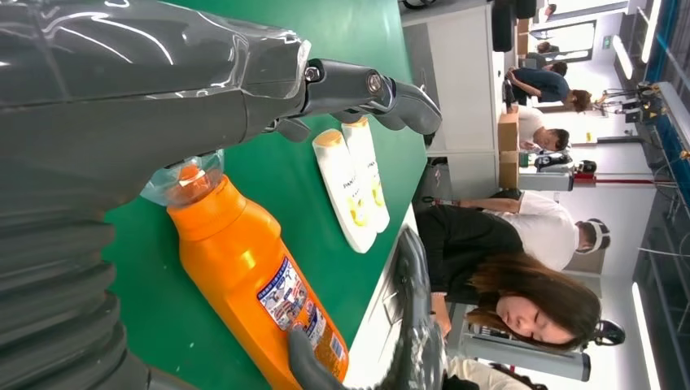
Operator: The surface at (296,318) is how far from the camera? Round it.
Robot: Approx. 29 centimetres
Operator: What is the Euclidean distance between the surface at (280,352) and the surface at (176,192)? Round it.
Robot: Approx. 15 centimetres
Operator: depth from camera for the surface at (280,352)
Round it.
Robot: Approx. 28 centimetres
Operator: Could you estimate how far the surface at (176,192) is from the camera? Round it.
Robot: Approx. 22 centimetres
